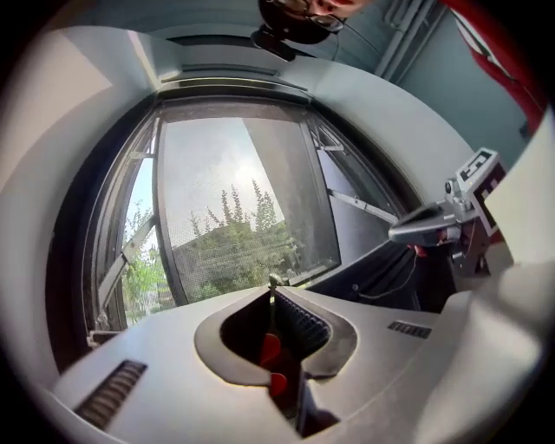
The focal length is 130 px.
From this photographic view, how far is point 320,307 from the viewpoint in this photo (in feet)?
0.226

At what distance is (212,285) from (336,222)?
571mm

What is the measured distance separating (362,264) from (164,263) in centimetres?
50.8

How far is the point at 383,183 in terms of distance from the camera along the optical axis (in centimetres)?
31.9

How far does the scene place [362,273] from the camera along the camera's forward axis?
164 mm

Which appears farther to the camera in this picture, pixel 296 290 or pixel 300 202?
pixel 300 202

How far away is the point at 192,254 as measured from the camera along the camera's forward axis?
0.386 metres

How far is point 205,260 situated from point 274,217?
29.8 centimetres

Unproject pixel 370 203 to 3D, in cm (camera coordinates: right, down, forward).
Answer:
(34.0, -6.7, 40.4)

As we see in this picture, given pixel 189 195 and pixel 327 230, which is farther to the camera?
pixel 327 230

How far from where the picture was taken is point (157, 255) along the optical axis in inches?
12.29

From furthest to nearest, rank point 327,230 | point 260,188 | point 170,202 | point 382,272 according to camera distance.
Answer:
point 327,230
point 260,188
point 170,202
point 382,272

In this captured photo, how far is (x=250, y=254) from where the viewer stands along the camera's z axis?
462 millimetres

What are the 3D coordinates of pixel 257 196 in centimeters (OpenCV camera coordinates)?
(-7.0, -9.9, 49.1)

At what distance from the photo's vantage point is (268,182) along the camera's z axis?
20.23 inches

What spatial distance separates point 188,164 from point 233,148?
18.3cm

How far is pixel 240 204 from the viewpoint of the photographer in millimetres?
464

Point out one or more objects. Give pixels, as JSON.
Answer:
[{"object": "fine mesh screen", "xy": [233, 200]}]
